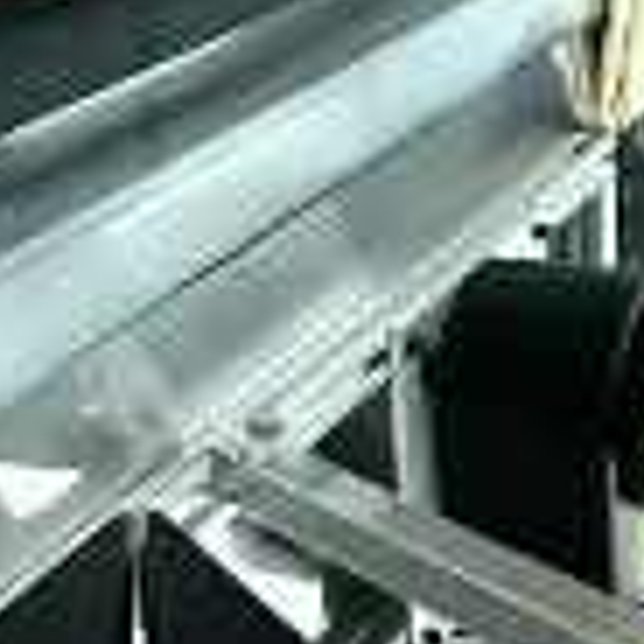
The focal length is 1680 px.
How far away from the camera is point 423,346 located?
0.65m

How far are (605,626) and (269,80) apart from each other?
9.36 inches

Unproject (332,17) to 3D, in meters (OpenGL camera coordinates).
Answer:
(0.004, 0.113, -0.627)

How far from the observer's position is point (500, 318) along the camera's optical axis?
0.66m

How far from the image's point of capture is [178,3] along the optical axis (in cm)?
53.9

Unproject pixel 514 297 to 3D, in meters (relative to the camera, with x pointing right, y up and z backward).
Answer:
(0.074, 0.010, -0.664)

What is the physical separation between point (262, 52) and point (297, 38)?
0.98 inches

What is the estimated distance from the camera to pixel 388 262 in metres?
0.66

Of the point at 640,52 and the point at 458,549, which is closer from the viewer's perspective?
the point at 458,549

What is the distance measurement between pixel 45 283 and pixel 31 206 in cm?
2.4

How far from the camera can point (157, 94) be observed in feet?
1.74

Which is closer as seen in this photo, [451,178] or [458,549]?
[458,549]

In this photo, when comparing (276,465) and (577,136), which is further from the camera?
(577,136)

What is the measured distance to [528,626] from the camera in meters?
0.44

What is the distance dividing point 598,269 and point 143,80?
0.779ft

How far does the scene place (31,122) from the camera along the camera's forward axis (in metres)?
0.48

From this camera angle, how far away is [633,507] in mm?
661

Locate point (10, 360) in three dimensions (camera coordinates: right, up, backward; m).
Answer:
(-0.086, -0.011, -0.459)

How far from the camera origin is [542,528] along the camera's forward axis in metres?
0.66

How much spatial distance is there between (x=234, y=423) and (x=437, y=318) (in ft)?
0.45

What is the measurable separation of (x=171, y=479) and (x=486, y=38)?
0.947 ft
